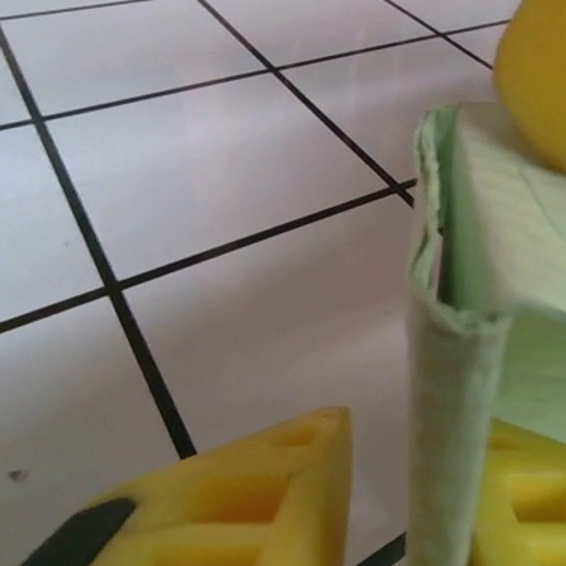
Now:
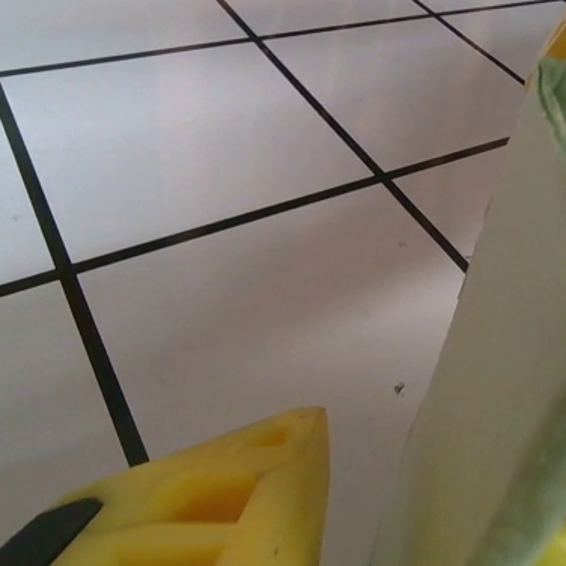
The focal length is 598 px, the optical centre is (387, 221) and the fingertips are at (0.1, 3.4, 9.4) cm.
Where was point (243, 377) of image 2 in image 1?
[278, 375]
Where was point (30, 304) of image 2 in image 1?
[84, 318]
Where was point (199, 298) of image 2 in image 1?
[234, 306]
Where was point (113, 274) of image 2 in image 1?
[155, 289]
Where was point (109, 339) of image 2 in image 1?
[155, 346]
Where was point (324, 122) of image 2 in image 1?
[341, 142]
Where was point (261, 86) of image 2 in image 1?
[281, 112]
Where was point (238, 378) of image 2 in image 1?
[274, 377]
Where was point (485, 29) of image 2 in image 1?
[490, 44]
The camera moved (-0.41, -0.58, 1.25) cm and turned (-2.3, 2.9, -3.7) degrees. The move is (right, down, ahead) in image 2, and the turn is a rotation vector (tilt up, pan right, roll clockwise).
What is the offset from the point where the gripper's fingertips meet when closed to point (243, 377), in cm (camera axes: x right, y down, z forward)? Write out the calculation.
Same point in image 1: (278, 375)
Lens distortion: small
With the camera's turn undone = (278, 375) rotated by (2.3, -2.9, 3.7) degrees = (239, 343)
Shift in y = 343 - 377 = -34 px
Pixels from centre = 343 - 221 = 122 px
Depth = (focal length · move down - pixels from centre · move ahead) / shift = (598 · (-0.58) - 122 · 1.25) / (-34) = (-346.84 - 152.5) / (-34) = -499.34 / (-34) = 14.7 cm
Right of the camera = (x - centre x) · depth / focal length = (243 - 387) · 14.7 / 598 = -3.5 cm
Down from the camera = (y - centre y) · depth / focal length = (377 - 221) · 14.7 / 598 = 3.8 cm
Offset = (right, down, depth) - fingertips = (-3.5, 3.8, 14.7) - (0.1, 3.4, 9.4) = (-3.6, 0.4, 5.3) cm
Between the fingers? no
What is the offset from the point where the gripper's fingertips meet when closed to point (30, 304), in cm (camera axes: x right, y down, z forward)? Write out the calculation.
Same point in image 1: (84, 318)
Lens distortion: small
With the camera's turn undone = (84, 318) rotated by (2.3, -2.9, 3.7) degrees = (42, 275)
Shift in y = 275 - 304 = -29 px
Pixels from centre = 275 - 221 = 54 px
Depth = (focal length · move down - pixels from centre · move ahead) / shift = (598 · (-0.58) - 54 · 1.25) / (-29) = (-346.84 - 67.5) / (-29) = -414.34 / (-29) = 14.3 cm
Right of the camera = (x - centre x) · depth / focal length = (30 - 387) · 14.3 / 598 = -8.5 cm
Down from the camera = (y - centre y) · depth / focal length = (304 - 221) · 14.3 / 598 = 2.0 cm
Offset = (right, down, depth) - fingertips = (-8.5, 2.0, 14.3) - (0.1, 3.4, 9.4) = (-8.6, -1.4, 4.9) cm
Between the fingers? no
